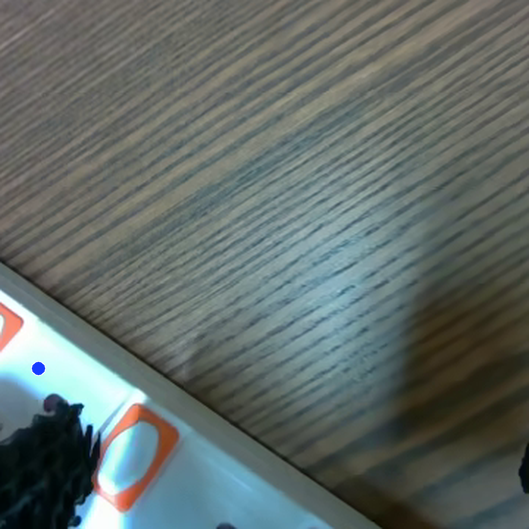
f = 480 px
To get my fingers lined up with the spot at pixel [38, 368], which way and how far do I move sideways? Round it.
Just about 0.07 meters to the left.
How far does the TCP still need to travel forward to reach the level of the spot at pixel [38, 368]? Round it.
Approximately 0.03 meters.
